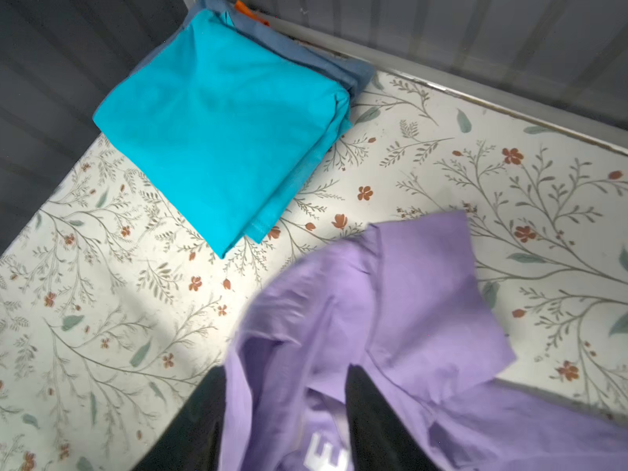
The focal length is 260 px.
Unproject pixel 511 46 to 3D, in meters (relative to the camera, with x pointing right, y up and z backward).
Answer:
(0.201, 0.181, -0.289)

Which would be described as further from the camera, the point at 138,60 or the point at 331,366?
the point at 138,60

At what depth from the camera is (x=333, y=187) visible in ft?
0.986

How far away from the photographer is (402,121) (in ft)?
1.021

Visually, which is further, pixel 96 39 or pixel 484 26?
pixel 96 39

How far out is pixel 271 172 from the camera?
0.803ft

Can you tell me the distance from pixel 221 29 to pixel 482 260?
35.8cm

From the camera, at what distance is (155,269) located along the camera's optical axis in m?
0.303

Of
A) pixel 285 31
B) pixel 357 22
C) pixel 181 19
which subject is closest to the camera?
pixel 357 22

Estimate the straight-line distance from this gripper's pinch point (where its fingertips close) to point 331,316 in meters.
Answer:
0.153

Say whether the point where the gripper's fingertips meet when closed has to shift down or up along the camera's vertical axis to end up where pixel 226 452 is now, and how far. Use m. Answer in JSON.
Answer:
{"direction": "down", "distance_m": 0.100}

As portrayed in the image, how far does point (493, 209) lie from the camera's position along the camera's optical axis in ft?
0.893

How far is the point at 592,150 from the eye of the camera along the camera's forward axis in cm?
27.5

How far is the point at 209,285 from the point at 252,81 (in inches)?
8.31

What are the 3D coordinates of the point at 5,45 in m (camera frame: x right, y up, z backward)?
(-0.379, 0.219, -0.284)

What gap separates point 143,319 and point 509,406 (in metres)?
0.352

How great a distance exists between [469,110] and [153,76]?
0.354 metres

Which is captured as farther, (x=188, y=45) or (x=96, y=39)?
(x=96, y=39)

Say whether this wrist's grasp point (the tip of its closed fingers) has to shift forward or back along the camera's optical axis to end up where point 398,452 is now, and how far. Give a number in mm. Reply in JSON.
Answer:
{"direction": "back", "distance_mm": 30}

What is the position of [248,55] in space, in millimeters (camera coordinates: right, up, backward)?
(-72, 183, -279)

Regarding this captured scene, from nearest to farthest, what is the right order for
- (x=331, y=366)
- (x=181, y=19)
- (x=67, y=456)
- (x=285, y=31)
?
1. (x=331, y=366)
2. (x=67, y=456)
3. (x=285, y=31)
4. (x=181, y=19)

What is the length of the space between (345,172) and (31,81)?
17.17 inches

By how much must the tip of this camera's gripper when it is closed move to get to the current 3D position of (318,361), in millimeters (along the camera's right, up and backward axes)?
(13, -54, -139)

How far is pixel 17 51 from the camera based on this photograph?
0.965 feet

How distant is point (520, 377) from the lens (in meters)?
0.234

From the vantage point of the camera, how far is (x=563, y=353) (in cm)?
23.5

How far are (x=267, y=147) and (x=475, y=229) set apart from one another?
211mm
